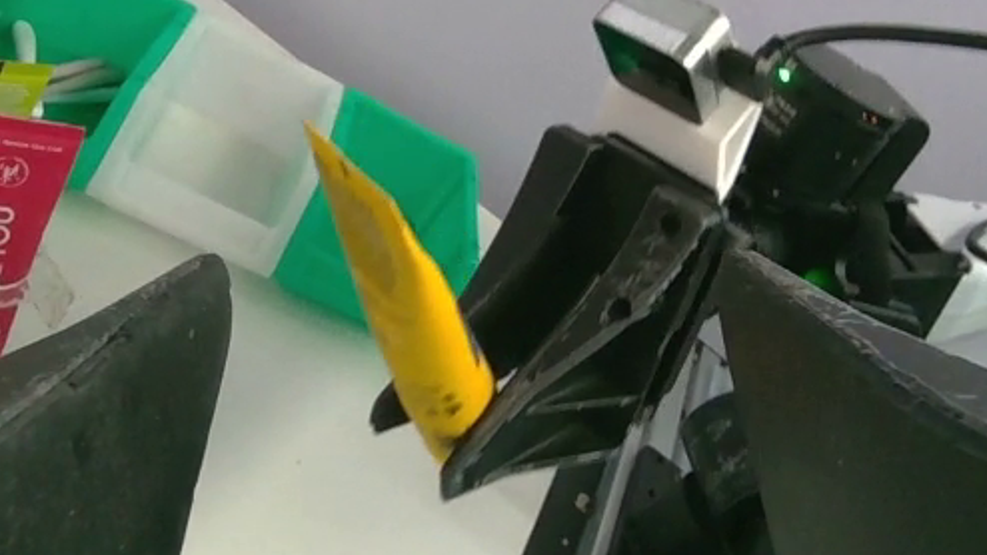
[request] Is the yellow toothpaste tube at (x=434, y=362) right of the gripper or left of it?
[reply] left
[request] Would a 2 inches advance of the TCP along its approach vector fall short of the yellow toothpaste tube at (x=434, y=362)? Yes or no?
[reply] No.
